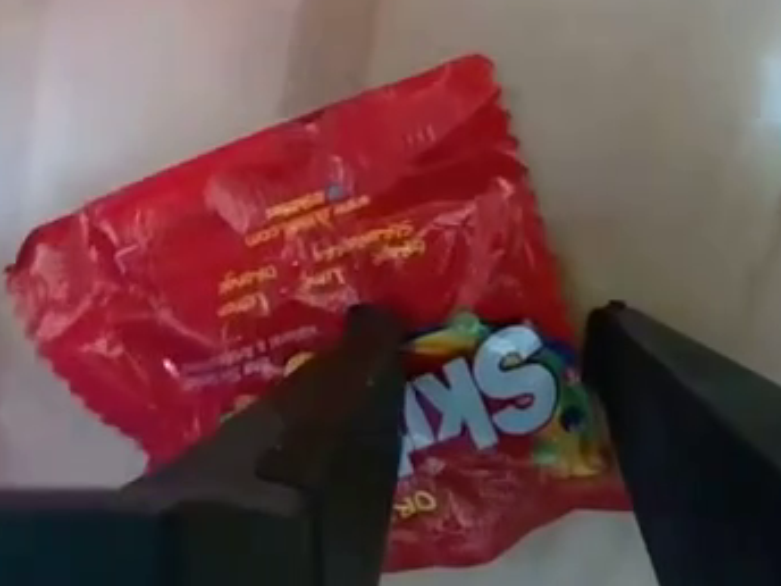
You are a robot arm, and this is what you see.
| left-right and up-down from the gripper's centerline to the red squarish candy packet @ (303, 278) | 2.9 cm to the left, 1.1 cm up |
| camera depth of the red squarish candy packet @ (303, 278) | 10.4 cm |
